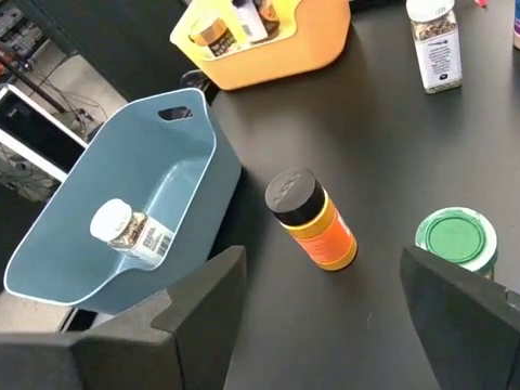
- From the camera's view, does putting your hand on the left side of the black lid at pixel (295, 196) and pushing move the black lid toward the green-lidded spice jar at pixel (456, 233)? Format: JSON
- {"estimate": "yes"}
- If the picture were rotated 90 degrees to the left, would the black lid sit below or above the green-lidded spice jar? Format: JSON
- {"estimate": "below"}
